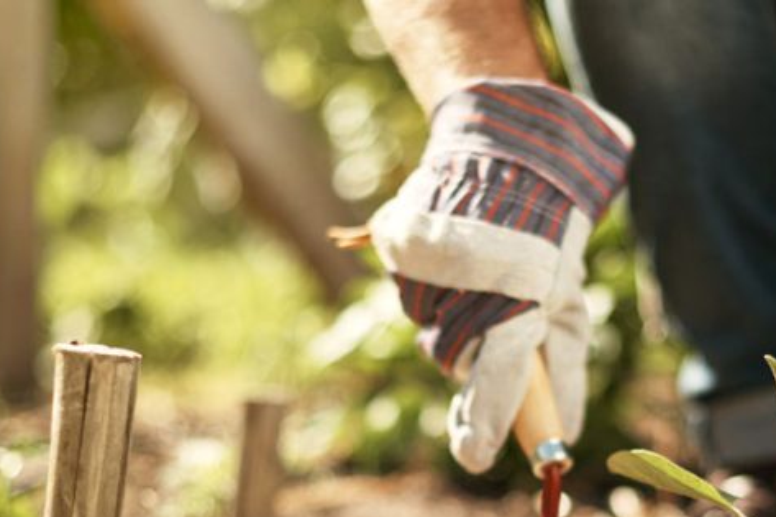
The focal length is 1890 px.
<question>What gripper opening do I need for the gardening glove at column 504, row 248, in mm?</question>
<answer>111 mm</answer>
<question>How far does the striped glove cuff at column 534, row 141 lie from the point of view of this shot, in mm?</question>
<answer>982 mm</answer>
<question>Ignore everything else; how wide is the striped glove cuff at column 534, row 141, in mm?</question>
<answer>104 mm</answer>
